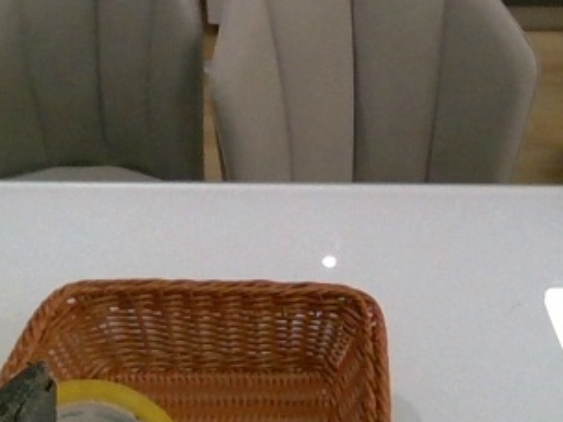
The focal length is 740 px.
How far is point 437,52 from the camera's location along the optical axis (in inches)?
43.31

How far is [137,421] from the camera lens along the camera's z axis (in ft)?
1.46

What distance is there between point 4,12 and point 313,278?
0.91 metres

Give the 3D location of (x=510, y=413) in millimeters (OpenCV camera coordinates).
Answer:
(167, 149, 532)

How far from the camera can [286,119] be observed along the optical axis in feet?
3.73

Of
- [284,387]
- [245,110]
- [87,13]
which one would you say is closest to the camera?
[284,387]

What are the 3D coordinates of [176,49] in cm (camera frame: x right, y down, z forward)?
(-17.3, -26.8, 123.1)

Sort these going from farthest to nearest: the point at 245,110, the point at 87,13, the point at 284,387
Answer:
the point at 87,13, the point at 245,110, the point at 284,387

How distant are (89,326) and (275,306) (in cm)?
14.2

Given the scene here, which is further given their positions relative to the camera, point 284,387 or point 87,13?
point 87,13

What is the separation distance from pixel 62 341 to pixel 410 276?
0.32m

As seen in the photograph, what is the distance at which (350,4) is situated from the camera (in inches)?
43.37

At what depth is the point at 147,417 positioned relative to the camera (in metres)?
0.45

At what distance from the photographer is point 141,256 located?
0.72 metres

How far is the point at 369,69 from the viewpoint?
1123mm

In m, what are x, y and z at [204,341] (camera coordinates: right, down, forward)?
(-0.058, 0.099, 0.558)

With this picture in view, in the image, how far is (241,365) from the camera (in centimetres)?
56.1

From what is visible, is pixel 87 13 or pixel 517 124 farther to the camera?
pixel 87 13

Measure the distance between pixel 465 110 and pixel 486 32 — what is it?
11.6 cm

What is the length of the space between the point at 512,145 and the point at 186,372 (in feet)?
2.23

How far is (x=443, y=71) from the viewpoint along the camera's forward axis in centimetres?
110.6

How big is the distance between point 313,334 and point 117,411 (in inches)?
6.41
